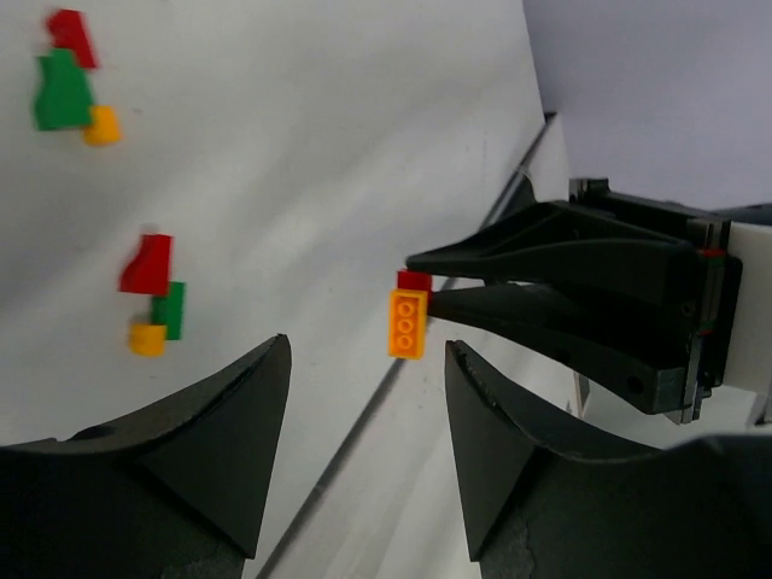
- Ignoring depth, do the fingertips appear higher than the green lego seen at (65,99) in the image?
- no
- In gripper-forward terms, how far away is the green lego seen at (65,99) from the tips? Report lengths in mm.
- approximately 113 millimetres
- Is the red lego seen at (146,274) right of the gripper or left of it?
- left
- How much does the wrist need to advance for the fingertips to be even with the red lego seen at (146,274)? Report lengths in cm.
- approximately 8 centimetres
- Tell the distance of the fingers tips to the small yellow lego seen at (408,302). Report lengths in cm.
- approximately 8 centimetres
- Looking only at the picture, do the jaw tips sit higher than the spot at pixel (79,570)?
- yes
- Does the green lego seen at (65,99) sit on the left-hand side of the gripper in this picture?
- yes
